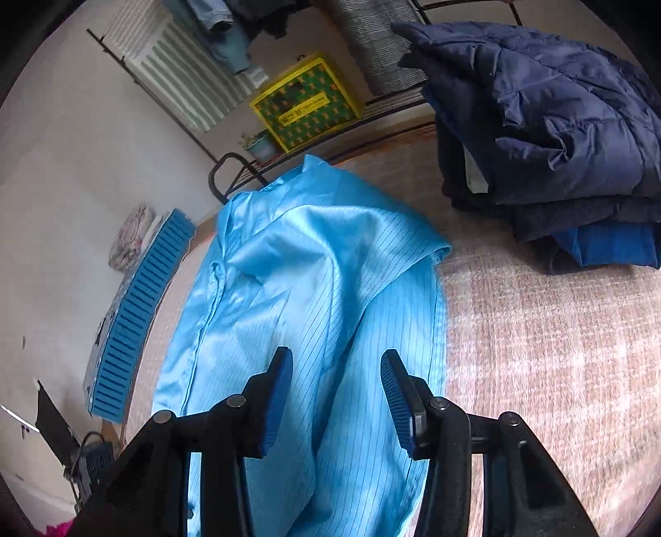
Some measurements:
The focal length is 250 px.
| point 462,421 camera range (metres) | 0.07 |
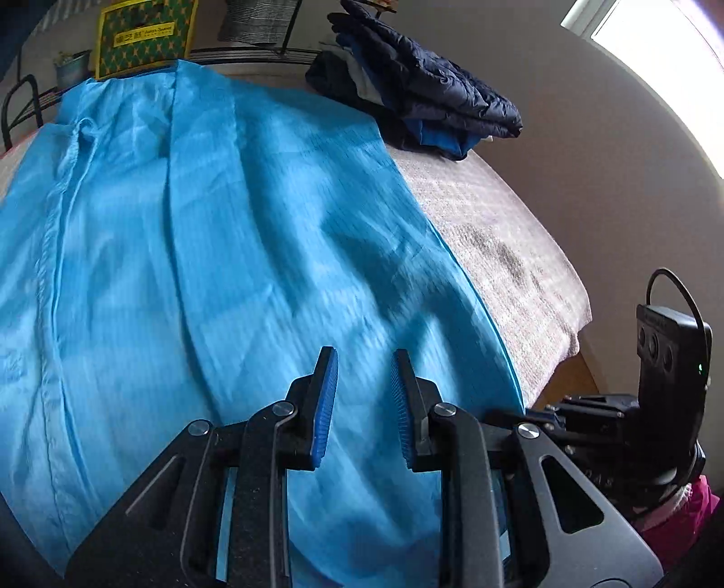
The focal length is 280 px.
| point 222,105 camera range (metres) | 0.25 |
